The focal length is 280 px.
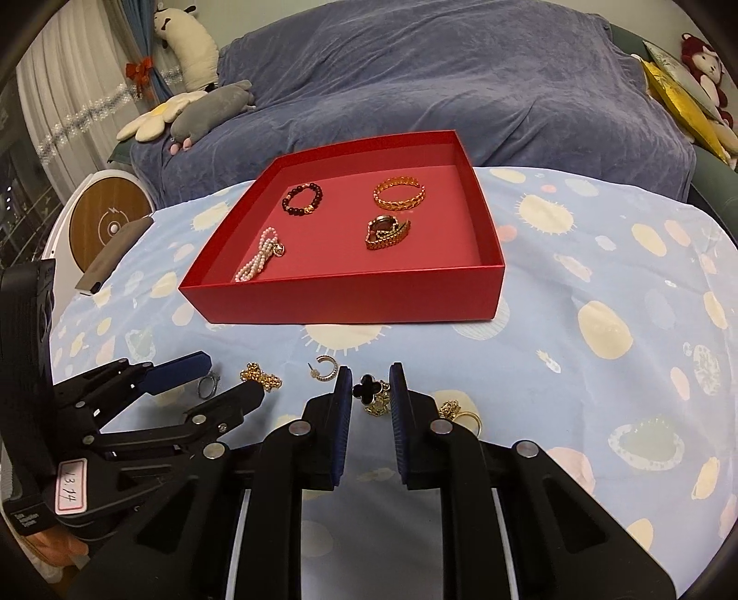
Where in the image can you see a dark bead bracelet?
[303, 200]

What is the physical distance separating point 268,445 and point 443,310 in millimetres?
134

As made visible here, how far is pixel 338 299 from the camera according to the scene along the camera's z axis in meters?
0.179

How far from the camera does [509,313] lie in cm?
18.3

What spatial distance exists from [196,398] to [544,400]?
0.245m

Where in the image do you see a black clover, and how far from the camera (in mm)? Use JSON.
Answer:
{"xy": [369, 387], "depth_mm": 127}

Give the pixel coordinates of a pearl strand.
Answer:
(259, 261)

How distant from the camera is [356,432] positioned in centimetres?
15.3

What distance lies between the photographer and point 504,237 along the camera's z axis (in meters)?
0.226

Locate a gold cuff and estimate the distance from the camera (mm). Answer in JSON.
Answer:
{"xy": [399, 194], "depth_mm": 298}

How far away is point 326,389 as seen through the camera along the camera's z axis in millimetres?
175

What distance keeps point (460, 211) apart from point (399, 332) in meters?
0.145

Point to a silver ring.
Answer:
[209,384]

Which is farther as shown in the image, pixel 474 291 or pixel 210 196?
pixel 210 196

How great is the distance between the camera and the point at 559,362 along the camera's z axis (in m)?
0.152

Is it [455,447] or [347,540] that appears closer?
[455,447]

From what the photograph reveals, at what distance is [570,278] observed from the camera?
0.608 feet

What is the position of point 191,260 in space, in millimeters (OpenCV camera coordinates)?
(-228, -51, 309)

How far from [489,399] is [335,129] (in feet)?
2.620

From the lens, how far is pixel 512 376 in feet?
0.507

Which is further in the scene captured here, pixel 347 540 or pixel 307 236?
pixel 307 236

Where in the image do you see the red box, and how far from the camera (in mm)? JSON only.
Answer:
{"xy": [351, 300], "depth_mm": 178}

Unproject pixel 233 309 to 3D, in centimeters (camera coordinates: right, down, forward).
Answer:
(-10.8, 0.8, 20.7)
